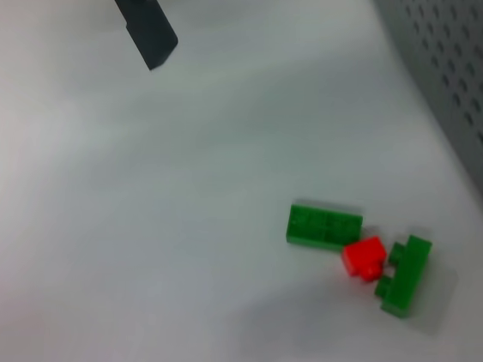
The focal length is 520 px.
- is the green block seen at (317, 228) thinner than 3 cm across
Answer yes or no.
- yes
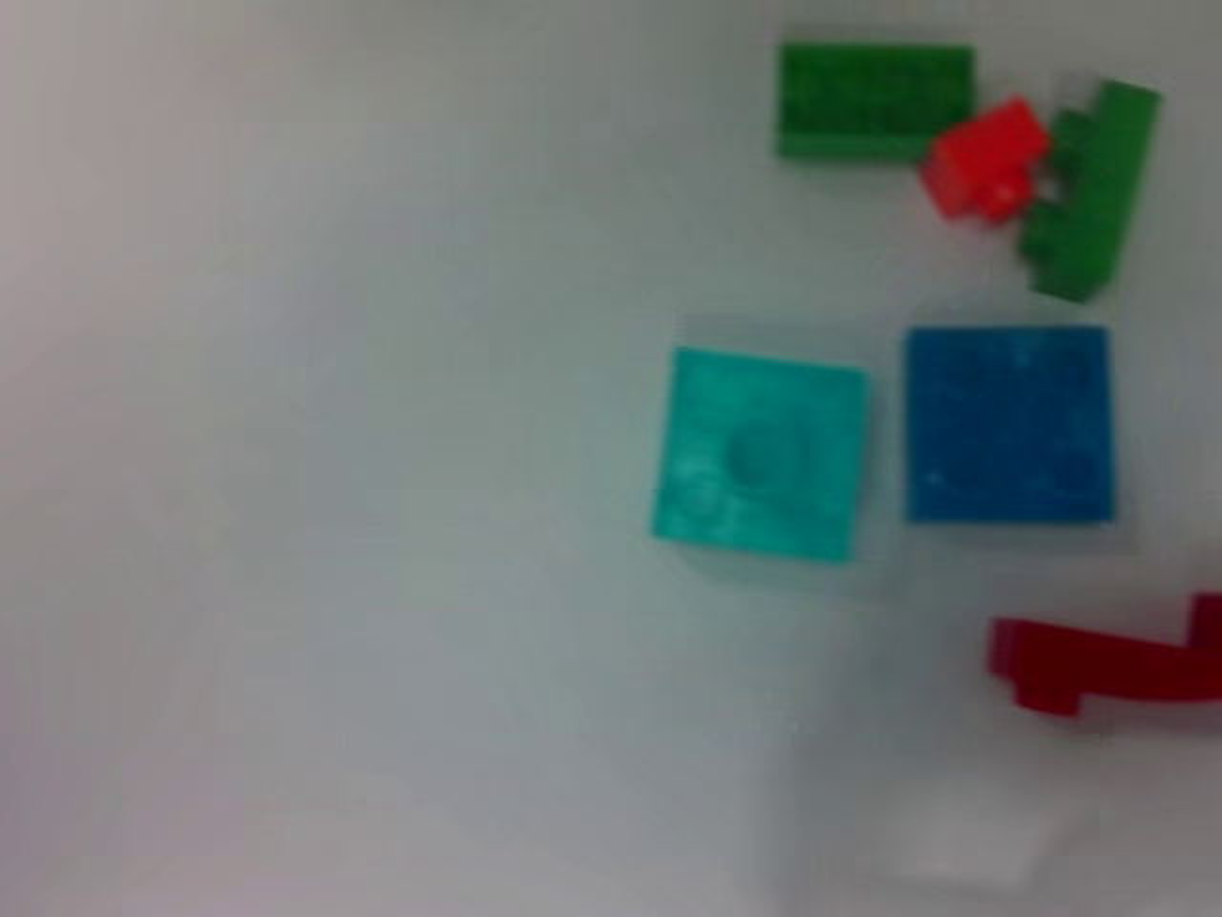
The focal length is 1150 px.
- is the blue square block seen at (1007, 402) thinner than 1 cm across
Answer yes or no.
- no
